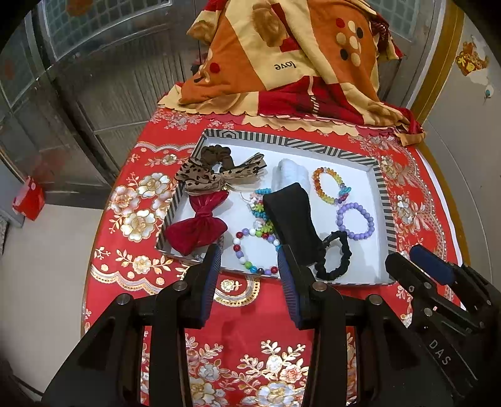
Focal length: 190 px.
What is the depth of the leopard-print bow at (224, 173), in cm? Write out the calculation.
True size ~ 12.9 cm
Edge pixels: (174, 177), (259, 171)
Size in the image = sqrt((259 - 174)**2 + (177 - 171)**2) = 85 px
Distance from the camera = focal length * true size / size in the image = 190 * 12.9 / 85 = 28.8 cm
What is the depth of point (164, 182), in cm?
31.2
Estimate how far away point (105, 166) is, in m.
1.004
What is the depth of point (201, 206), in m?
0.263
